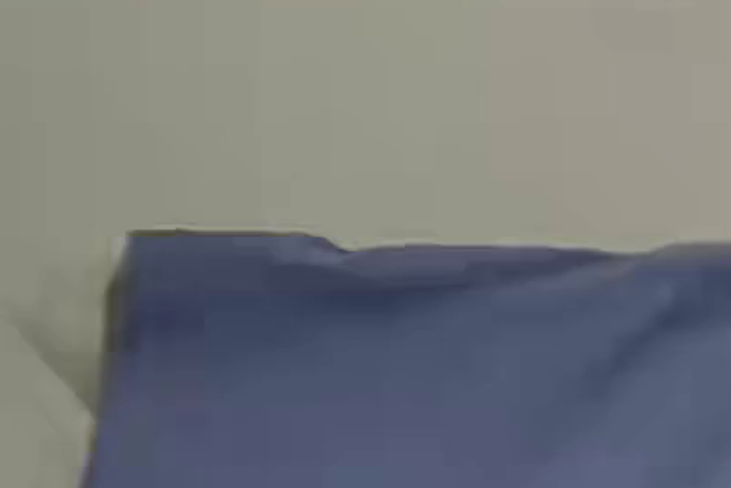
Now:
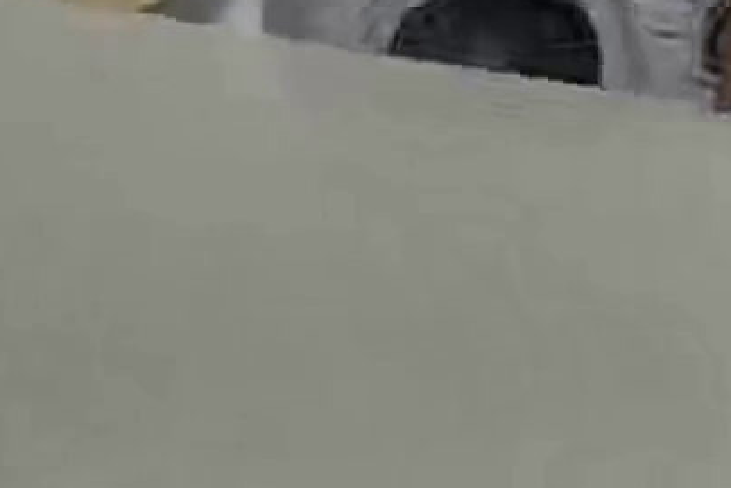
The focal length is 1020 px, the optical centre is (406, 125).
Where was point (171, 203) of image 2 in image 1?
[418, 66]
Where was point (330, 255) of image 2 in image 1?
[614, 111]
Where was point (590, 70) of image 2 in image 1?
out of view
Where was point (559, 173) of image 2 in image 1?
out of view
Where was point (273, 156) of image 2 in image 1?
[521, 4]
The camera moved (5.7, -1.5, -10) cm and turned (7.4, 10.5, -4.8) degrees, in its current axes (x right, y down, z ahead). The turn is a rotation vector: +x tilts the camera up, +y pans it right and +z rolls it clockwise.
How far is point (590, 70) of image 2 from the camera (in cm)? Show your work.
Same point in image 1: out of view, so can't triangulate
Estimated depth ≈ 160.4 cm
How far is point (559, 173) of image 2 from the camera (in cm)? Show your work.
Same point in image 1: out of view, so can't triangulate
Estimated depth ≈ 93.0 cm
